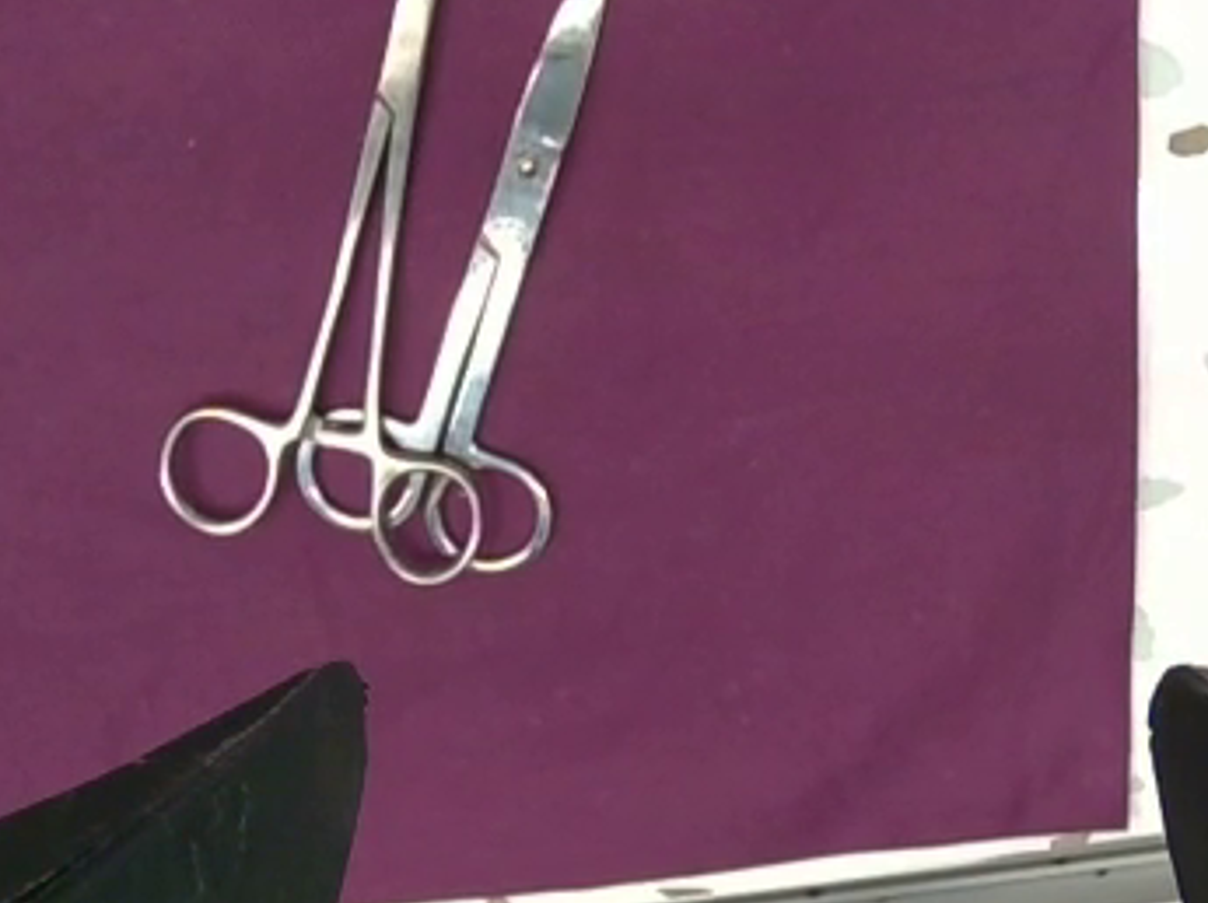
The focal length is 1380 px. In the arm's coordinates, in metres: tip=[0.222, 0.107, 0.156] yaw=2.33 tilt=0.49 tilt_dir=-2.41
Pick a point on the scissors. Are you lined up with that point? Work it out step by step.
Scissors: pixel (302, 435)
Where the gripper would land: (756, 357)
Gap right in the image ≈ -0.096 m
Gap up in the image ≈ -0.015 m
Image right, in the arm's axes = (cos(yaw), sin(yaw)) = (cos(2.33), sin(2.33)) = (-0.688, 0.725)
Image up, in the arm's axes = (-sin(yaw), cos(yaw)) = (-0.725, -0.688)
Move = gap right · image right + gap up · image up = -0.096 · (-0.688, 0.725) + (-0.015) · (-0.725, -0.688) = (0.077, -0.059) m
Target = tip + move = (0.222, 0.107) + (0.077, -0.059) = (0.299, 0.048) m
Length of the move = √(0.077² + (-0.059)²) = 0.097 m
Lined up (within 0.02 m)? 0.097 ≥ 0.02, so no
